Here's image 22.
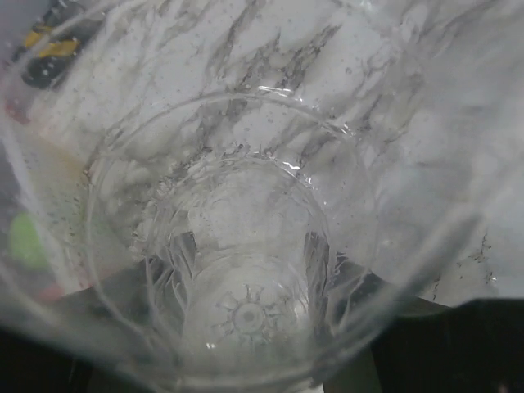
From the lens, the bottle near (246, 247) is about 27.2 centimetres away.
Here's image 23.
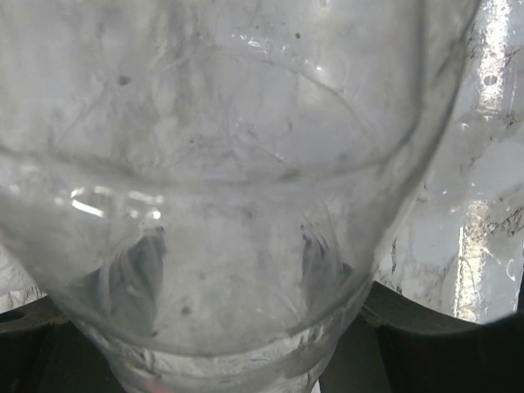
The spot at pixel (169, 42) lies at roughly 29.9 centimetres from the camera.
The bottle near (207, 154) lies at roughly 30.3 centimetres from the camera.
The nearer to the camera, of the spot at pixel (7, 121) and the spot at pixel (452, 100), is the spot at pixel (452, 100).
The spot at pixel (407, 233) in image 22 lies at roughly 20.9 centimetres from the camera.
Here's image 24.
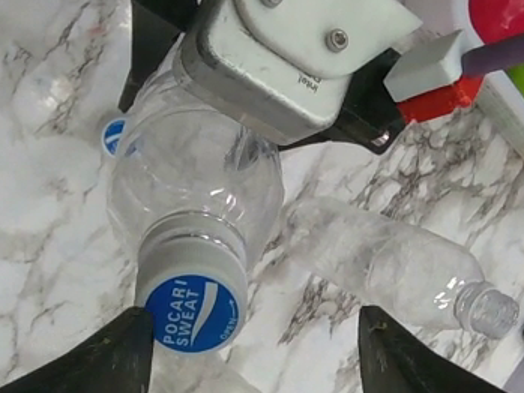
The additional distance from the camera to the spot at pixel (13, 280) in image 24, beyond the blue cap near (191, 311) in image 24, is 24.7 centimetres.
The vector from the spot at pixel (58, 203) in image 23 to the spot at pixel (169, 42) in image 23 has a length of 17.1 centimetres.
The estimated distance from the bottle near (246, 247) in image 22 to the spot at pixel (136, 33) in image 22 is 31.1 centimetres.
